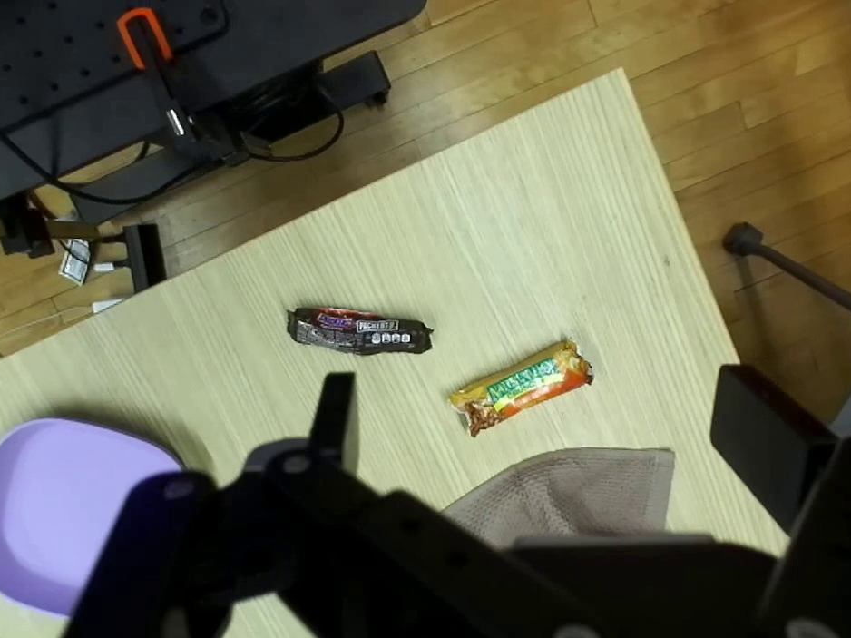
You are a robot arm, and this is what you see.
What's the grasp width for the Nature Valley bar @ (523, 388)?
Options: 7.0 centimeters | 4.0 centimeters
4.0 centimeters
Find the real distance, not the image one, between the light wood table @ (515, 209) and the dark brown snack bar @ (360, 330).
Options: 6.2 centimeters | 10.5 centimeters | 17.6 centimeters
17.6 centimeters
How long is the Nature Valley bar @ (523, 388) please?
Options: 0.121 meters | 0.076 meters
0.121 meters
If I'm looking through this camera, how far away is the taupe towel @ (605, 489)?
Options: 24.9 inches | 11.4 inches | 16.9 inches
24.9 inches
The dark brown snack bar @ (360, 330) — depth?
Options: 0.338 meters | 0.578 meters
0.578 meters
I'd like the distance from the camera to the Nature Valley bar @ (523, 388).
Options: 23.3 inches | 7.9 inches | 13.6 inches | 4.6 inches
23.3 inches
